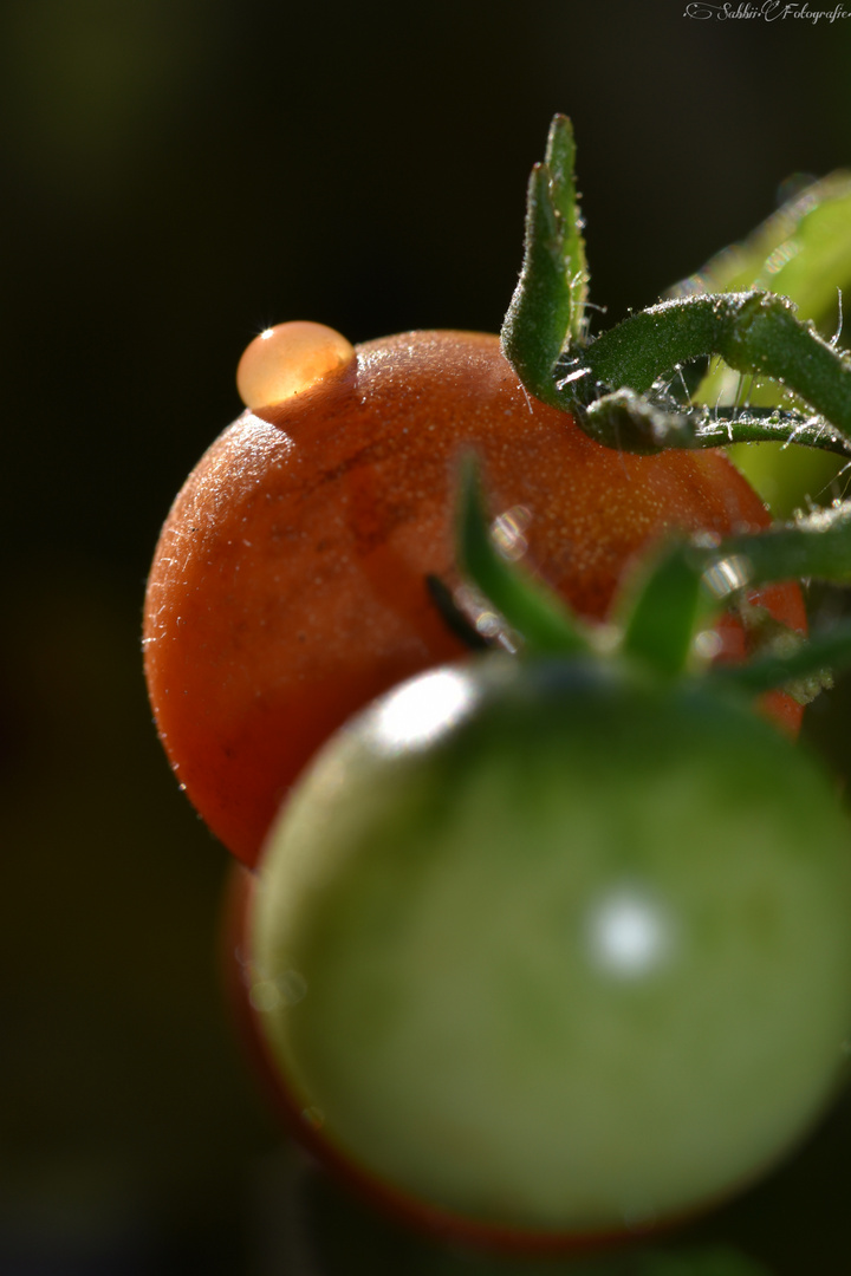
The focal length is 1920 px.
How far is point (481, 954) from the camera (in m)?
0.06
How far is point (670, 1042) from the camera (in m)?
0.06
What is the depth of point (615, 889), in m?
0.06
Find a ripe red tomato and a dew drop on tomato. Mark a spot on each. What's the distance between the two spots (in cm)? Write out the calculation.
Ripe red tomato: at (369, 546), depth ≈ 7.2 cm
Dew drop on tomato: at (290, 362), depth ≈ 7.8 cm
Offset across the image ≈ 0.8 cm
Depth offset = 7.8 − 7.2 = 0.6 cm
Straight-line distance = √(offset across the image² + depth offset²) = √(0.8² + 0.6²) = 1.0 cm
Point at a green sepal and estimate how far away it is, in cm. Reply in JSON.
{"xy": [547, 271], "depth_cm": 7.5}
